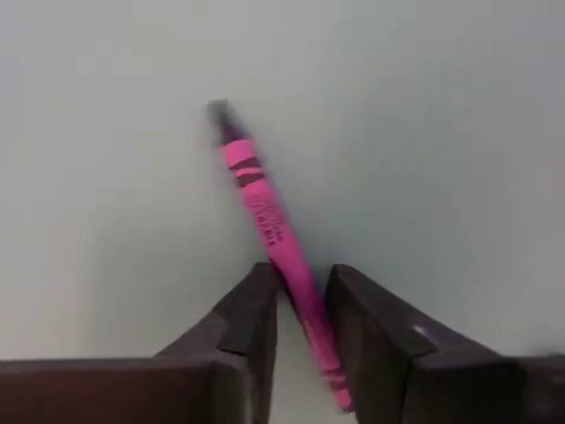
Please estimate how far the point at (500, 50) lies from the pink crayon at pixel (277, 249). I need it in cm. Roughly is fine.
7cm.
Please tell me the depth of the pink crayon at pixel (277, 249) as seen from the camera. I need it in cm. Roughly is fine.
10cm.
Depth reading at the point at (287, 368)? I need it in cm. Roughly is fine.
11cm.
